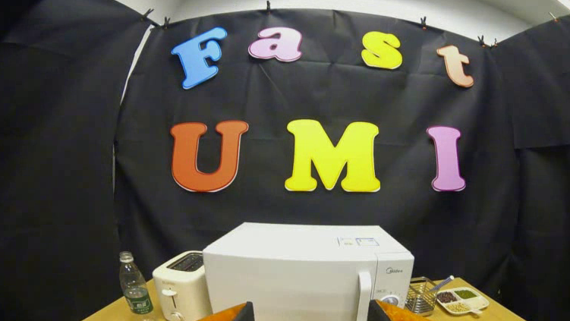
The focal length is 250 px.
Q: Is the camera closer to the spot at pixel (155,261) than to the toaster located at (179,293)? Format: JSON
A: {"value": false}
Q: Is the camera closer to the white microwave located at (304,278) than to the spot at pixel (216,65)? Format: JSON
A: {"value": true}
Q: Is the camera closer to the divided snack dish located at (462,300) than to the plastic bottle located at (136,293)? Format: JSON
A: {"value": false}
Q: Is the camera closer to the spot at pixel (391,246) than to the spot at pixel (518,168)? Format: JSON
A: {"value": true}
Q: Based on this photo, what's the distance between the divided snack dish located at (462,300) and the white microwave located at (304,278), in millimeters? Format: JSON
A: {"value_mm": 503}
